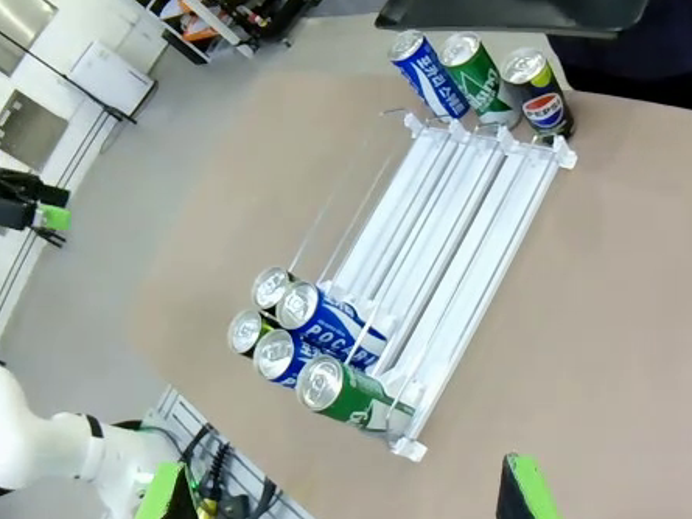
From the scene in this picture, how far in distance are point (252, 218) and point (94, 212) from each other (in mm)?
3199

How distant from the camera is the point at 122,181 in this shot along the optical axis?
357.8 centimetres

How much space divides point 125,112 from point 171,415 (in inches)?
131.29

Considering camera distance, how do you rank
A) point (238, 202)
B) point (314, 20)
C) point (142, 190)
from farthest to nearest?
point (142, 190), point (314, 20), point (238, 202)

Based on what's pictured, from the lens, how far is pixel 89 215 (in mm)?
3711

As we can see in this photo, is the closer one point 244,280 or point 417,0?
point 417,0

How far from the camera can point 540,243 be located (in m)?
0.583

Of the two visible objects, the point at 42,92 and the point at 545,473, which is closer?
the point at 545,473

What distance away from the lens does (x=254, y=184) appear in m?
0.951

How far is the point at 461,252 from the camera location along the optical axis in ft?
2.069

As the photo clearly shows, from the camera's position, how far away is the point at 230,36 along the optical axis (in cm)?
294.8

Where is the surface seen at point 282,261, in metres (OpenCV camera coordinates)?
(-0.093, 0.003, 0.819)

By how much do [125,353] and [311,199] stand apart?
2.187m

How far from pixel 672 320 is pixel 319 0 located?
117.23 inches

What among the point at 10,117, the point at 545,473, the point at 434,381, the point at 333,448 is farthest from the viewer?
the point at 10,117

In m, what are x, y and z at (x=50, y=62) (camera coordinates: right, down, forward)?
(-2.251, -1.528, 3.748)

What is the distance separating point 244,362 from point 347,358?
0.780 feet

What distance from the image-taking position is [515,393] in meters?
0.528

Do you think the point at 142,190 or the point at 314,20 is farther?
the point at 142,190

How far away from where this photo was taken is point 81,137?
4.077 m

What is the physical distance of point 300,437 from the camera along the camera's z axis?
25.98 inches

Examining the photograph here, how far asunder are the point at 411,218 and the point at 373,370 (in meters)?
0.195

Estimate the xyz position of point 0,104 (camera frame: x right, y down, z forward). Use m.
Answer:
(-2.583, -1.194, 3.595)
